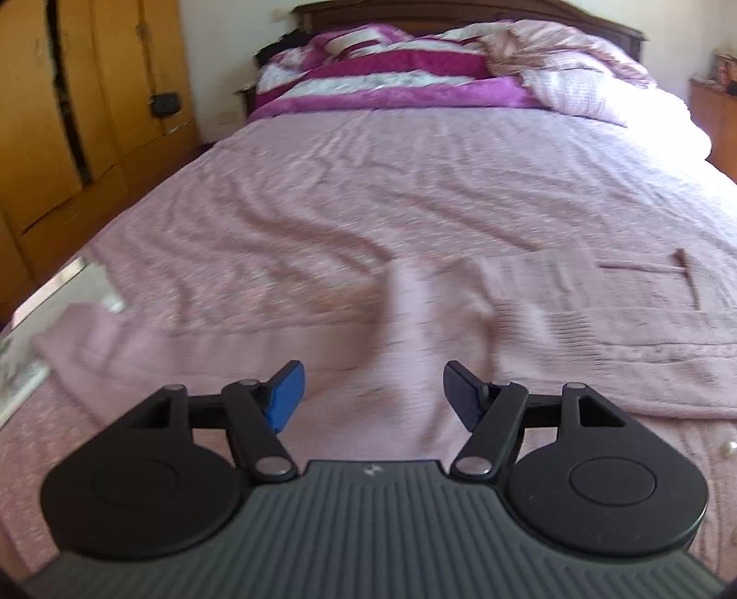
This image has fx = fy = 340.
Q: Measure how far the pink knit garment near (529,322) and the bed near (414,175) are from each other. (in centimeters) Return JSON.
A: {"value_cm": 34.7}
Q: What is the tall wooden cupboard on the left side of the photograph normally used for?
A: It is normally used for storing clothes and other belongings.
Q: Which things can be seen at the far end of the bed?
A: A dark wooden headboard, purple and white striped bedding, and pale patterned bedding can be seen.
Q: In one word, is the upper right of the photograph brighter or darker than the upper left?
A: Brighter
